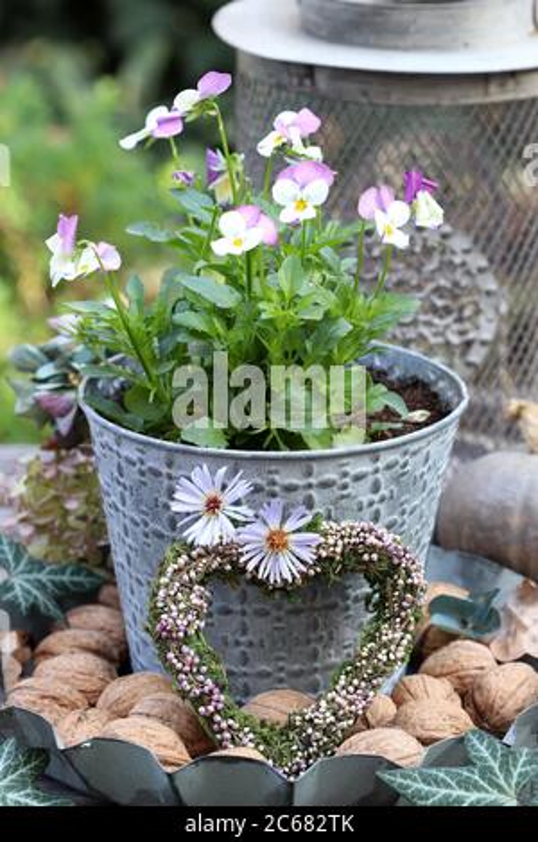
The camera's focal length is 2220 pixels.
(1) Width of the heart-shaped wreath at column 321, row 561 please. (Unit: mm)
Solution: 128 mm
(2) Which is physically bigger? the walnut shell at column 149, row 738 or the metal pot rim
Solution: the metal pot rim
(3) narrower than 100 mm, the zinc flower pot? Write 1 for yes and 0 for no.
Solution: 0
